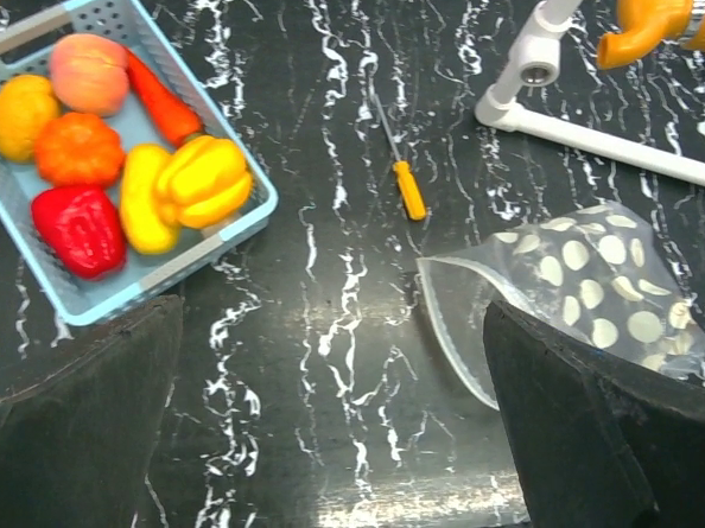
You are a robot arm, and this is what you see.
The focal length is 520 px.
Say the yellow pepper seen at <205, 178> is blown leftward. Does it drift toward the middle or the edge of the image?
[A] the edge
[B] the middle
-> A
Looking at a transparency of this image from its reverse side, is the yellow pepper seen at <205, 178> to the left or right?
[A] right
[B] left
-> A
